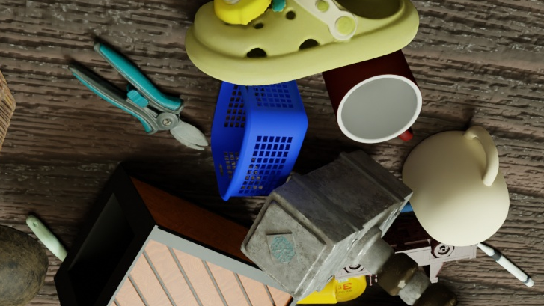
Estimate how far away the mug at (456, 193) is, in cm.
70.9
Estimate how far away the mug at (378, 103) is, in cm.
61.0
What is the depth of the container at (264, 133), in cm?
61.5
